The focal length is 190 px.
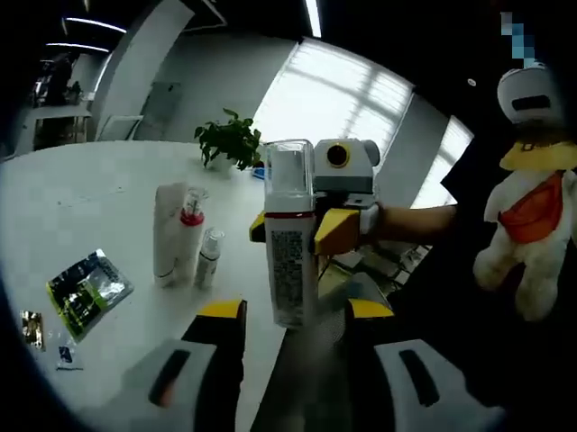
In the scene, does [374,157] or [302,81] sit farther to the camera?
[302,81]

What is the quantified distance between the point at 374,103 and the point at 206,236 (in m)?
2.59

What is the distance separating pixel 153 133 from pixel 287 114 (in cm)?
240.9

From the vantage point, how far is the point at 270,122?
2.33 metres

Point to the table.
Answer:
[81, 198]

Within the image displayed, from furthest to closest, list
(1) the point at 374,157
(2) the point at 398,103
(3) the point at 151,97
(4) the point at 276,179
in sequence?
(3) the point at 151,97 → (2) the point at 398,103 → (1) the point at 374,157 → (4) the point at 276,179

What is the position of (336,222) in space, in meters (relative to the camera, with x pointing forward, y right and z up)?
(0.116, 0.027, -0.005)

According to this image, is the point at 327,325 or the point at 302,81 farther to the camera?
the point at 302,81

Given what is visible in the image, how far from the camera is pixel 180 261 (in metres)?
0.28

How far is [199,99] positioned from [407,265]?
3.80m

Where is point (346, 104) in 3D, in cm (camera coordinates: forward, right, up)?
(208.6, 70.0, 142.5)

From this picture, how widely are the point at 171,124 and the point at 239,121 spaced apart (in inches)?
92.91

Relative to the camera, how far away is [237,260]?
43.1cm

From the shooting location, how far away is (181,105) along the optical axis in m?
2.31

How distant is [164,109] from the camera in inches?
91.90

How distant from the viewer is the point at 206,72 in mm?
2125

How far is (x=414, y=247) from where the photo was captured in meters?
2.17

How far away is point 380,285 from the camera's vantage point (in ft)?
7.37
